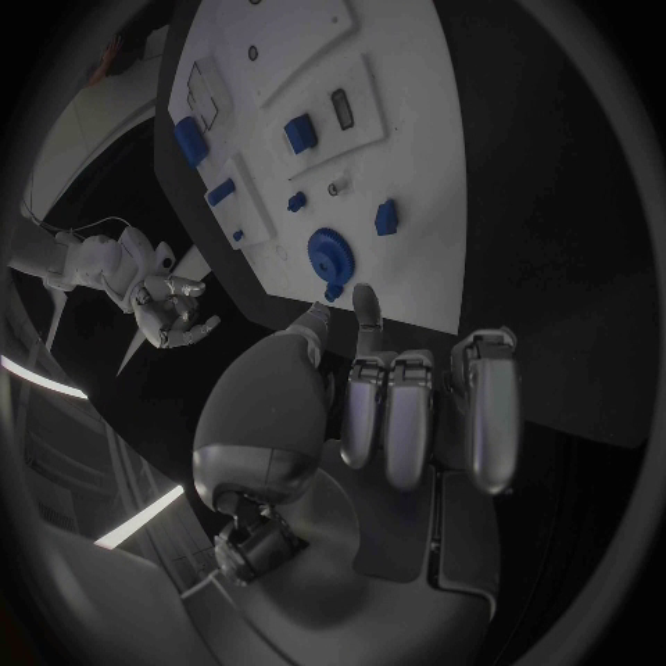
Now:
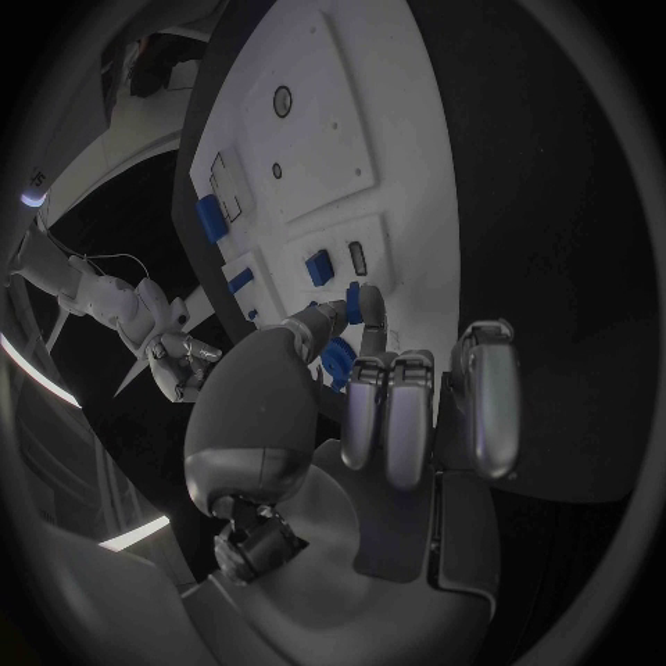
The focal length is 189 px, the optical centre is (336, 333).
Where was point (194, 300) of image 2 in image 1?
[188, 263]
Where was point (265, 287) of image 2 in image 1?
[248, 195]
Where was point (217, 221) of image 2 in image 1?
[196, 142]
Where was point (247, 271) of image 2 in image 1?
[228, 182]
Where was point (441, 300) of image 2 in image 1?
[443, 139]
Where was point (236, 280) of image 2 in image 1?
[216, 192]
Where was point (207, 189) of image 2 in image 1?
[185, 112]
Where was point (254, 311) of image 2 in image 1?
[239, 232]
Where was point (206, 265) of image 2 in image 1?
[191, 208]
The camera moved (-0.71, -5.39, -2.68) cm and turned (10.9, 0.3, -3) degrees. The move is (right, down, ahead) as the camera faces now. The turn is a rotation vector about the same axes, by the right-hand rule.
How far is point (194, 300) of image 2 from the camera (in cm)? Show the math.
In image 1: (188, 263)
Lens distortion: too large to triangulate
Depth by eye ≈ 118.2 cm
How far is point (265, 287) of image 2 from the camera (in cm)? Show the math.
In image 1: (248, 195)
Lens distortion: too large to triangulate
Depth by eye ≈ 24.3 cm
